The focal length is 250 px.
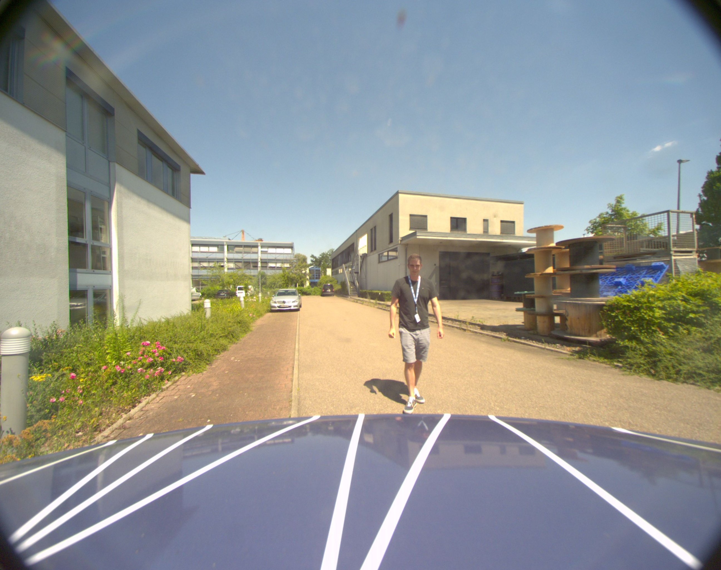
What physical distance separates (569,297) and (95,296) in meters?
15.4

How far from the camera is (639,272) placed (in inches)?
230

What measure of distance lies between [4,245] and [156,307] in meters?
6.19

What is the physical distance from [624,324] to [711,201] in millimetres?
16727

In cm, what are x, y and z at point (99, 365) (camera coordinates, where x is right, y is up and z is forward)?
(-377, -111, 364)

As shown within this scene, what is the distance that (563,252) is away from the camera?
21.1ft

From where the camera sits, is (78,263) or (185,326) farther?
(78,263)

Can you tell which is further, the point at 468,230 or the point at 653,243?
the point at 468,230

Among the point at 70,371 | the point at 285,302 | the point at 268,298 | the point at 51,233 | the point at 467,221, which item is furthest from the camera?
the point at 467,221

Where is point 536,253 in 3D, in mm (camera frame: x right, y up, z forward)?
(4472, 871, 6476)

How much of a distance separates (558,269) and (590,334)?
7.32 ft

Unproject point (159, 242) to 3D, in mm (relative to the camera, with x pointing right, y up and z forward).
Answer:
(-9701, 2169, 12143)

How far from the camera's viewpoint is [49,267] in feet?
23.1

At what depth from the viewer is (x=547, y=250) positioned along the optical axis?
6.36 metres

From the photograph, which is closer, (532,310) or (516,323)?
(532,310)

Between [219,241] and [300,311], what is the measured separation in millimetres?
39384

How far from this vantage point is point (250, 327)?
33.3 ft

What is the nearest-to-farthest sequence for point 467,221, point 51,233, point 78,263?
1. point 51,233
2. point 78,263
3. point 467,221

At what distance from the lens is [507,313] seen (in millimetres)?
11793

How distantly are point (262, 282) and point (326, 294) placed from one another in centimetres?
920

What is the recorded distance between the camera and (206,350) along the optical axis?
5.23 meters

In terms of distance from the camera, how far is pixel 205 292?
36625 mm

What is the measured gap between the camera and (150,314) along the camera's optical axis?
11389mm
